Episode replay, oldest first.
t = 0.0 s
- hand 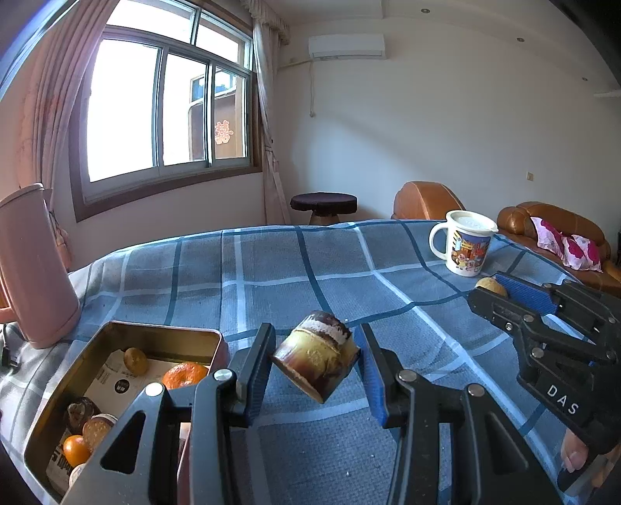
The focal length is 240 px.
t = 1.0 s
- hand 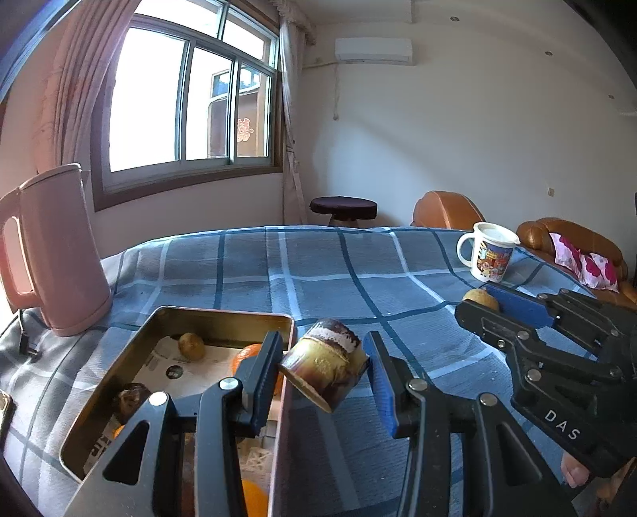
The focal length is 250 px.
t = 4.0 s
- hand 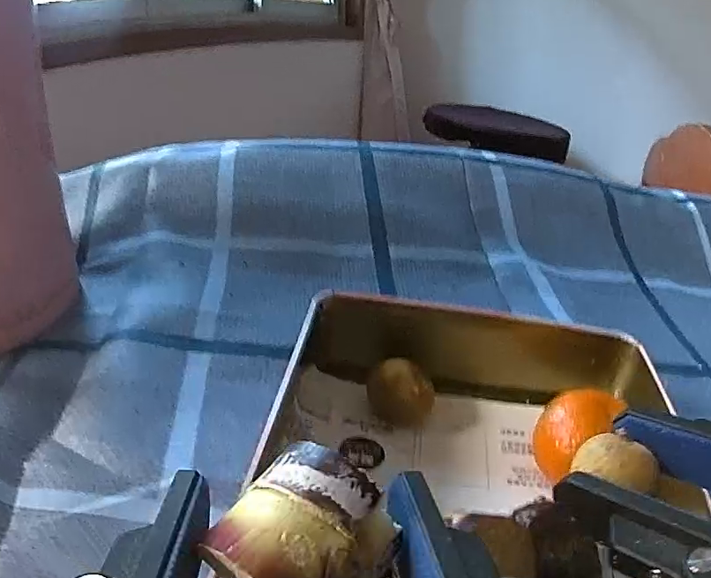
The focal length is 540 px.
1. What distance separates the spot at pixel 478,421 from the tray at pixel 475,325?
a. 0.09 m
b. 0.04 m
b
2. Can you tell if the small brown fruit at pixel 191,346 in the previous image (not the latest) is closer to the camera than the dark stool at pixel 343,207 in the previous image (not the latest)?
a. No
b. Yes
b
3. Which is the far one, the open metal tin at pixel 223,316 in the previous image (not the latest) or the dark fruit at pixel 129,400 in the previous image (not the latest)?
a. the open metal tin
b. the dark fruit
a
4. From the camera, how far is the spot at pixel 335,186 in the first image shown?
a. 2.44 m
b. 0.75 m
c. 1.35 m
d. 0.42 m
a
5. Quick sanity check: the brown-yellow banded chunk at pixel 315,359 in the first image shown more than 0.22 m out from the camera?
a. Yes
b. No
b
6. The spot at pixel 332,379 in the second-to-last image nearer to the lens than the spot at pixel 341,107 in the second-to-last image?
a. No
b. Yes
b
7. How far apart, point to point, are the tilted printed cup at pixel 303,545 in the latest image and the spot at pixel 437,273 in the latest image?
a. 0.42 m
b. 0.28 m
b
